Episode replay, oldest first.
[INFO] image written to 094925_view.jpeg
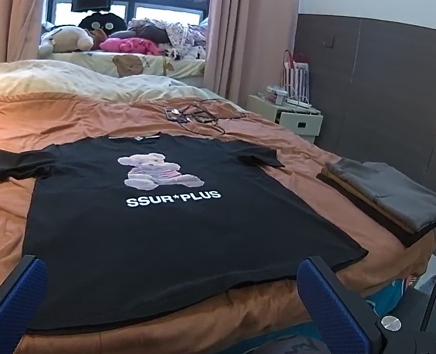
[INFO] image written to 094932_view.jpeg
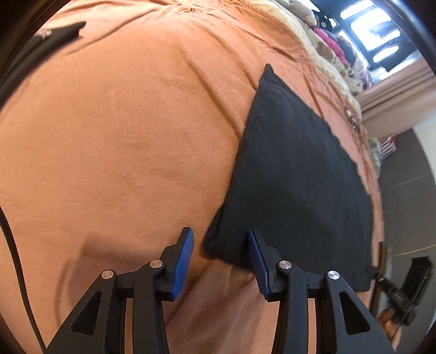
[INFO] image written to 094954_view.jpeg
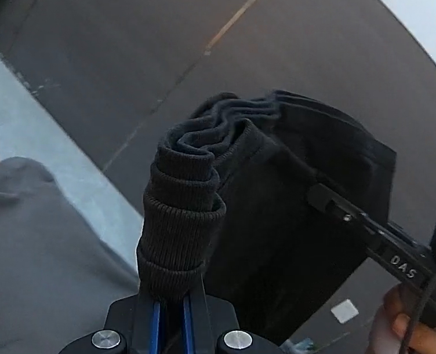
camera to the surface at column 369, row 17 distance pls 0.970 m
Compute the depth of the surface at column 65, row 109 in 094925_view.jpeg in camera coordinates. 1.035 m
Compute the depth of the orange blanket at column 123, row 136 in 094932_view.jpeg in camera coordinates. 0.104 m
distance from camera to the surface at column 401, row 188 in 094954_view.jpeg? 1.107 m
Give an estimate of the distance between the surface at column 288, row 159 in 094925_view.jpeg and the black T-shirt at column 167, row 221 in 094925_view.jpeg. 0.551 m
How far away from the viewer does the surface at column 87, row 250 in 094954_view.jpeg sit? 0.421 m
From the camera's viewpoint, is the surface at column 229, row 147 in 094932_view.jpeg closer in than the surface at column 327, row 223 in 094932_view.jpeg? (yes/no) Yes
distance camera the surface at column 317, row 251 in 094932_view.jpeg 0.172 m
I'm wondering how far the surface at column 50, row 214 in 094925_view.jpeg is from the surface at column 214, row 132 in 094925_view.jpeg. 0.721 m
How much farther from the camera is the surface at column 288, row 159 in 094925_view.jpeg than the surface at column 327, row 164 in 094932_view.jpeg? 0.707 m
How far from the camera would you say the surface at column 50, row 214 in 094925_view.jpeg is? 0.466 m
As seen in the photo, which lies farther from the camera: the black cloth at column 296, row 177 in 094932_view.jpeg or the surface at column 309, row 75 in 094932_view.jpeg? The surface at column 309, row 75 in 094932_view.jpeg
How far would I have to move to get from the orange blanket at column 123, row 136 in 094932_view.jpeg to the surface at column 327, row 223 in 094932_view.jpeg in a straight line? 0.257 m
